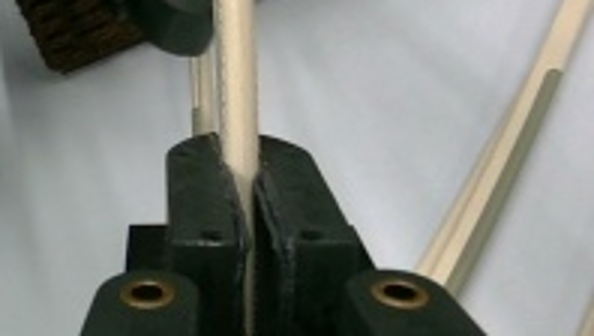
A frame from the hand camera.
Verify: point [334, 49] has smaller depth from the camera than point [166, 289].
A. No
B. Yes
A
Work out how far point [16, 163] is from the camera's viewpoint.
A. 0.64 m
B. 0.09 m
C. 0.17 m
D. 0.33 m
D
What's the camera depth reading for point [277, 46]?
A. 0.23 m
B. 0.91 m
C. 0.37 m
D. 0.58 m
C
